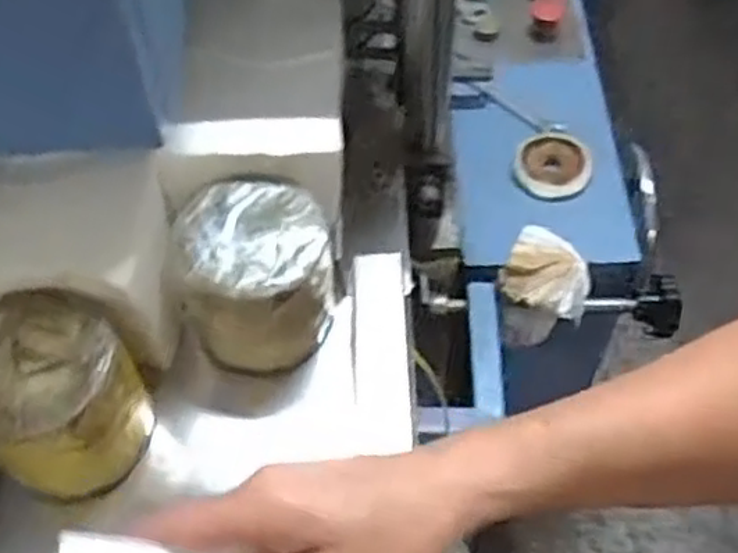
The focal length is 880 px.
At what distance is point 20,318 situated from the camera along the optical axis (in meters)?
0.492

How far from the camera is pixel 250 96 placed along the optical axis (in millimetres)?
567

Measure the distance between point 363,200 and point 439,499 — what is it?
1.109 feet

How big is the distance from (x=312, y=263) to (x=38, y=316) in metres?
0.159

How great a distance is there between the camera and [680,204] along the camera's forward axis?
1972mm

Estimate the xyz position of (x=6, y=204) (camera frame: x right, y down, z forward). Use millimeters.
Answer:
(-209, -41, 504)

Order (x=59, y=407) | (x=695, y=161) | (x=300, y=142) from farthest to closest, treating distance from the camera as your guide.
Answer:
(x=695, y=161)
(x=300, y=142)
(x=59, y=407)

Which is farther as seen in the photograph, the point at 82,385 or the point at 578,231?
the point at 578,231

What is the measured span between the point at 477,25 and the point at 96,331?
2.097 ft

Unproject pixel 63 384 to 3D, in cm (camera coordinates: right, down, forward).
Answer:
(-16.8, 5.9, 48.0)

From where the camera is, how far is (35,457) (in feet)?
1.625

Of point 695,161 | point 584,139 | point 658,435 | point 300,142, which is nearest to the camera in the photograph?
point 658,435

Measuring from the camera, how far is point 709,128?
1.959 meters

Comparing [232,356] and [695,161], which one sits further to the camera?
[695,161]

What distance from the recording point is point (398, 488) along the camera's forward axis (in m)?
0.354

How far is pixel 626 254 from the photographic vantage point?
32.36 inches

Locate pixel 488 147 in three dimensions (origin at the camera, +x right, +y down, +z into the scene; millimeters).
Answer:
(121, -130, 892)

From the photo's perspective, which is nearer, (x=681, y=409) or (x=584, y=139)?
(x=681, y=409)

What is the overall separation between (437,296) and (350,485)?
48.6 centimetres

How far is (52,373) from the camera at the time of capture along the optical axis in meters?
0.480

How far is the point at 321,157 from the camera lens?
54.7cm

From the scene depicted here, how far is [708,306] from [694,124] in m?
0.406

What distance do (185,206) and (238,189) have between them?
0.117 feet
